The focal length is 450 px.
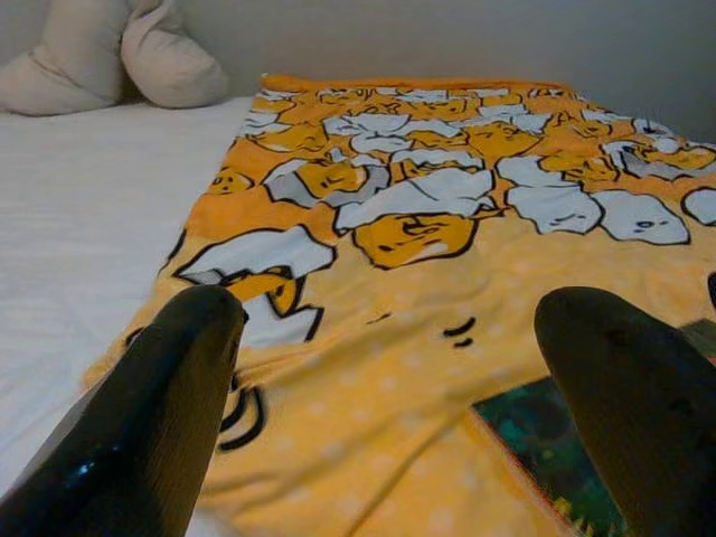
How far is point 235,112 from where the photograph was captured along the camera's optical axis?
37.92 inches

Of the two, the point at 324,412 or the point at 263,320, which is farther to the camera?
the point at 263,320

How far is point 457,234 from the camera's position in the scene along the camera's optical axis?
1.491 ft

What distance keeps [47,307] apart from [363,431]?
0.974ft

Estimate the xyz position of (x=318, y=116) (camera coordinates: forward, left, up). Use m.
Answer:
(0.888, 0.074, 0.286)

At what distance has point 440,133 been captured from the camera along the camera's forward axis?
2.615ft

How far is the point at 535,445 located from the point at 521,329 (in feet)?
0.326

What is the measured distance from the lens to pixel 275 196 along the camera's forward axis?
1.731 ft

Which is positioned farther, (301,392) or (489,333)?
(489,333)

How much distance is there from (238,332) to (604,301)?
7.7 cm

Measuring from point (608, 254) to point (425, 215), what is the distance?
0.181 meters

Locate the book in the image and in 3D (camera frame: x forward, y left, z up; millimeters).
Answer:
(559,448), at (234, -105, -95)

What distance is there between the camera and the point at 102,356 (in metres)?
0.324

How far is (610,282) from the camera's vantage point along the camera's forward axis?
37.5 centimetres

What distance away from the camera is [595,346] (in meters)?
0.081

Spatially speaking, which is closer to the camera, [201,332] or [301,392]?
[201,332]

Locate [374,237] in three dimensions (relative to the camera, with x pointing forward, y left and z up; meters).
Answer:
(0.451, -0.018, 0.026)

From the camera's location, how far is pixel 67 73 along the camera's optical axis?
0.968 meters
